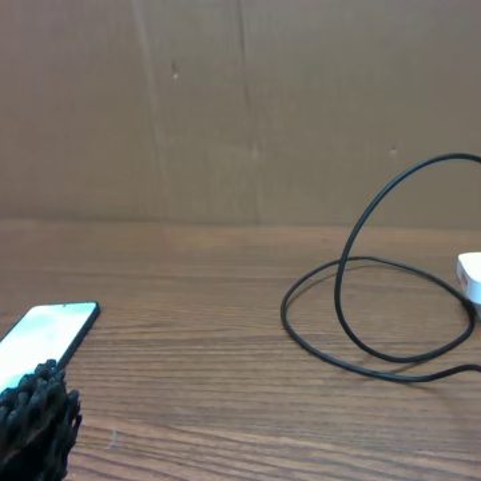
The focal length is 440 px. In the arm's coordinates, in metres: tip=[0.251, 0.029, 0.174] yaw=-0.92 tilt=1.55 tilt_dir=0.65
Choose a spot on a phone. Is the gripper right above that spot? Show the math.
Phone: pixel (46, 336)
Where the gripper would land: below the image
Gap right in the image ≈ -0.250 m
Gap up in the image ≈ 0.258 m
Image right, in the arm's axes = (cos(yaw), sin(yaw)) = (cos(-0.92), sin(-0.92)) = (0.606, -0.796)
Image up, in the arm's axes = (-sin(yaw), cos(yaw)) = (0.796, 0.606)
Move = gap right × image right + gap up × image up = -0.250 × (0.606, -0.796) + 0.258 × (0.796, 0.606) = (0.054, 0.355) m
New position = tip + move = (0.251, 0.029) + (0.054, 0.355) = (0.305, 0.384) m
Distance to move = √(0.054² + 0.355²) = 0.359 m
Lined up (within 0.02 m)? 0.359 ≥ 0.02, so no
